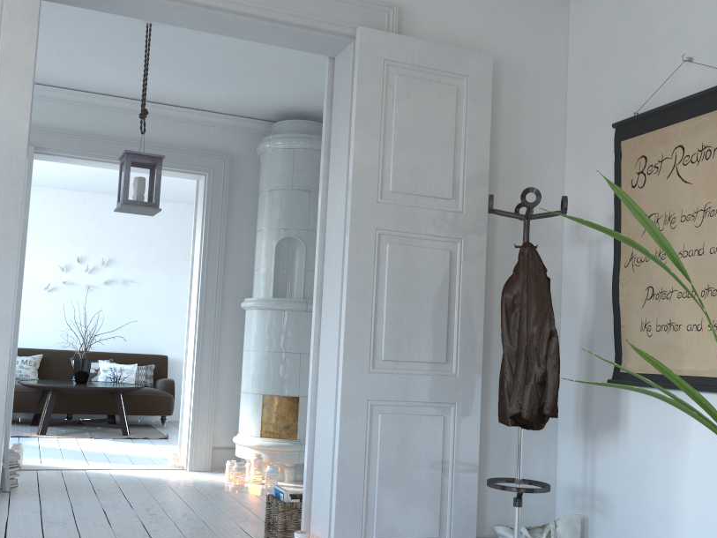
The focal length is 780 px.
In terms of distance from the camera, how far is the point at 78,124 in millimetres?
5855

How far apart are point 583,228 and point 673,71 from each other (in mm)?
776

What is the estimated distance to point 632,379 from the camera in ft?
10.7

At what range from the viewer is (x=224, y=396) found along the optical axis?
6124mm

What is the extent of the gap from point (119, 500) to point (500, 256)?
2750mm

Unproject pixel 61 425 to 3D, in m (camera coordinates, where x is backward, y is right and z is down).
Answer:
(-7.86, -3.05, 1.61)

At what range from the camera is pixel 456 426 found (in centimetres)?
339

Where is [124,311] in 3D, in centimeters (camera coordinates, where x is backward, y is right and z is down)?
(-970, -294, 54)

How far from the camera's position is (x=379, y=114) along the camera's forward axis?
3363 millimetres

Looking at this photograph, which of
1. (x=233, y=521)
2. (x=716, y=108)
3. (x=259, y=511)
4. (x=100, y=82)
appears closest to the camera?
(x=716, y=108)

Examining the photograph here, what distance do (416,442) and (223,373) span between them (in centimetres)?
312

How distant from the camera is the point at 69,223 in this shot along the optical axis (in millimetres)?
9524

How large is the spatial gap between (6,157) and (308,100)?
3.29 metres

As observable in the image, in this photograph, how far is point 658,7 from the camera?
132 inches

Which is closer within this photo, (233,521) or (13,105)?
(13,105)

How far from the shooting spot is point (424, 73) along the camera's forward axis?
3.48 meters

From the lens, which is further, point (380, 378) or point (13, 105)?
point (380, 378)

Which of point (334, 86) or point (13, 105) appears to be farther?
point (334, 86)

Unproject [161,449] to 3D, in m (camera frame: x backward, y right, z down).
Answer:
(-7.09, -1.81, 1.66)

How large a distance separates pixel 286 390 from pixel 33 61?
3368 millimetres

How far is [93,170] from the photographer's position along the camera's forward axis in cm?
844

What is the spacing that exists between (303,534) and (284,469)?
2437 millimetres

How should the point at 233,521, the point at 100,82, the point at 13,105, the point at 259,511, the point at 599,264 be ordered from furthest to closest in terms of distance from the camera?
the point at 100,82
the point at 259,511
the point at 233,521
the point at 599,264
the point at 13,105
